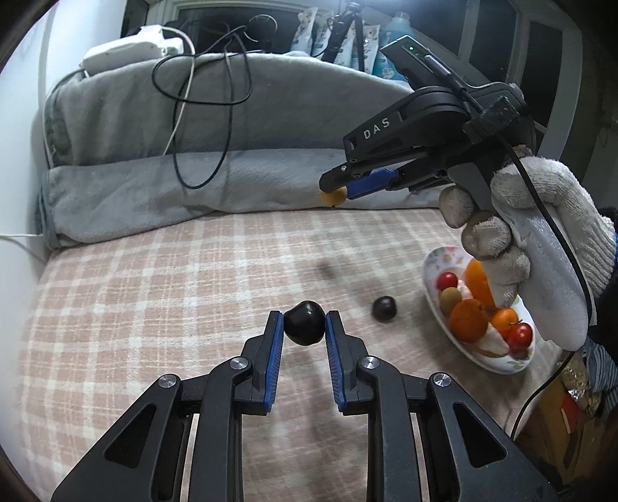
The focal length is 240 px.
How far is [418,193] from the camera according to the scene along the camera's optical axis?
1.236ft

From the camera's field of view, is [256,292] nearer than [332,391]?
No

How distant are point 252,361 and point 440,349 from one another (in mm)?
190

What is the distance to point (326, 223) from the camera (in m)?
0.305

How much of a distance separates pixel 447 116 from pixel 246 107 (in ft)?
0.793

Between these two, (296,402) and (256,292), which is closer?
(296,402)

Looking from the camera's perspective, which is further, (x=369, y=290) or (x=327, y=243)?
(x=327, y=243)

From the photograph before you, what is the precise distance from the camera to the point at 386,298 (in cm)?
20.8

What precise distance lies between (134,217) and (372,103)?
1.163 feet

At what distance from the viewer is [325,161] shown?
305mm

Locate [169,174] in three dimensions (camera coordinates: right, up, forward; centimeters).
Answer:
(-16.0, 9.7, 23.8)

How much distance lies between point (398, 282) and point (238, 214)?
0.208m

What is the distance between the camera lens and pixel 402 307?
22.3 centimetres

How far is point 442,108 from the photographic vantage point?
0.088 metres

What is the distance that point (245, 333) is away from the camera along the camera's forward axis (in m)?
0.180

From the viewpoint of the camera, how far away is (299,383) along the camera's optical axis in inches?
6.12

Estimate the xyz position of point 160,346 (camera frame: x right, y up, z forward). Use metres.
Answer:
(-0.113, -0.070, 0.152)

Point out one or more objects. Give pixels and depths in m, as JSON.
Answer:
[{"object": "checked blanket", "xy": [155, 294], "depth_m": 0.185}, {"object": "small greenish-brown fruit", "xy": [451, 297], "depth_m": 0.202}, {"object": "dark fruit", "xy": [304, 323], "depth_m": 0.125}]
